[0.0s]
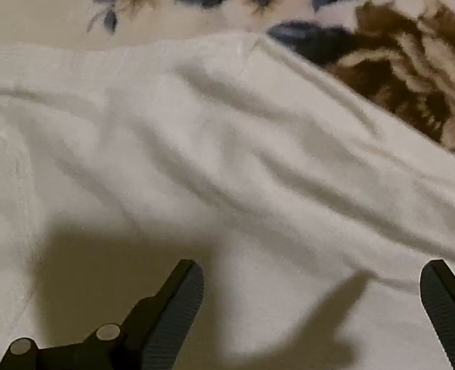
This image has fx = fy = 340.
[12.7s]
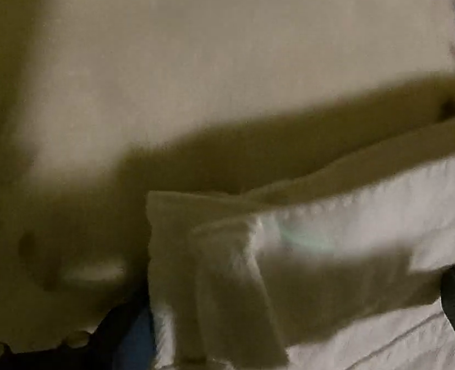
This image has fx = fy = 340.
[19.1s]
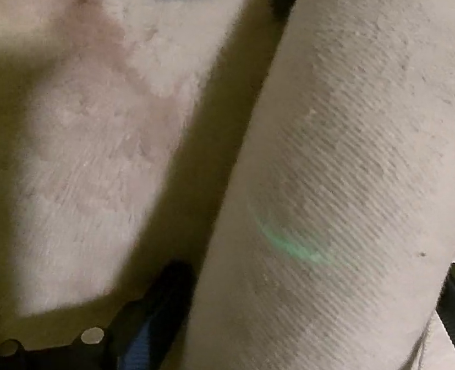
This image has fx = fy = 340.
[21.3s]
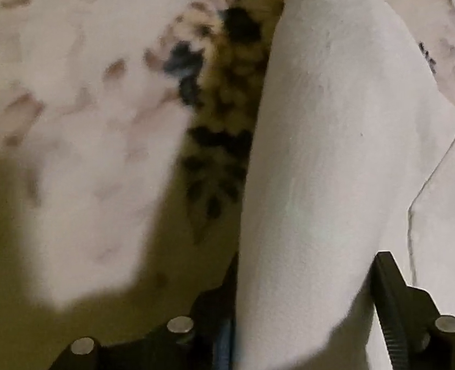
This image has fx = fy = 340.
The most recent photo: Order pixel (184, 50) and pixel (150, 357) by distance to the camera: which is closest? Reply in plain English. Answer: For pixel (184, 50) versus pixel (150, 357), closer to the camera is pixel (150, 357).
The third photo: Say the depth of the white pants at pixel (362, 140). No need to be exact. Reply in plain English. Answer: The white pants at pixel (362, 140) has a depth from the camera of 6 centimetres.
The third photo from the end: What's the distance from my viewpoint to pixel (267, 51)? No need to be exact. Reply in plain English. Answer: Measured from the camera, pixel (267, 51) is 8 centimetres away.
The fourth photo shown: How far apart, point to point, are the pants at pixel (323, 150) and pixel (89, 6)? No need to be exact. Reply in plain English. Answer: Going straight from the pants at pixel (323, 150) to pixel (89, 6) covers 13 centimetres.
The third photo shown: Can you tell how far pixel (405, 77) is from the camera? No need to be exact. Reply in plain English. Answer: Measured from the camera, pixel (405, 77) is 6 centimetres away.
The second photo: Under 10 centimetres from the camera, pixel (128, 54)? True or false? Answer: True.
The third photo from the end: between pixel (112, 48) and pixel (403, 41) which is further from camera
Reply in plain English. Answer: Looking at pixel (112, 48) and pixel (403, 41), the one further back is pixel (403, 41).
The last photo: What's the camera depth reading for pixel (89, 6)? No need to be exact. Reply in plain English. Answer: The distance between the lens and pixel (89, 6) is 13 centimetres.
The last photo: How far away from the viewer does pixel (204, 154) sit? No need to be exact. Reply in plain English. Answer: Relative to the camera, pixel (204, 154) sits at a depth of 15 centimetres.
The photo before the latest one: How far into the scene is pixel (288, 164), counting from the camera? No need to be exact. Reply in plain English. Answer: The z-distance from the camera to pixel (288, 164) is 7 centimetres.
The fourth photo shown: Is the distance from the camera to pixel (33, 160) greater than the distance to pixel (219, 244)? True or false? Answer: False.
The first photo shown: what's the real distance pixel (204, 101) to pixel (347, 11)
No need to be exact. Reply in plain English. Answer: The 3D distance between pixel (204, 101) and pixel (347, 11) comes to 10 centimetres.
